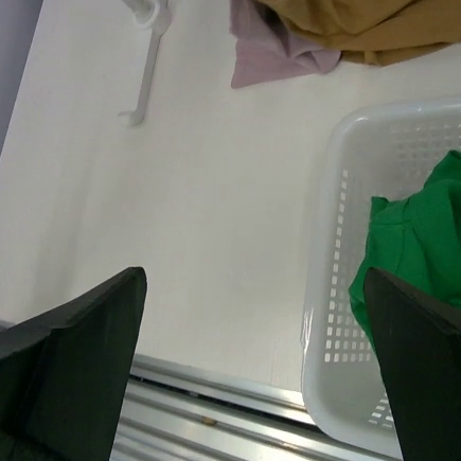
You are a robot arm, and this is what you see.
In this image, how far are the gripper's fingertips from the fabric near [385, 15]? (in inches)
15.9 in
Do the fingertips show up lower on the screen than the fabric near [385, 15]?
yes
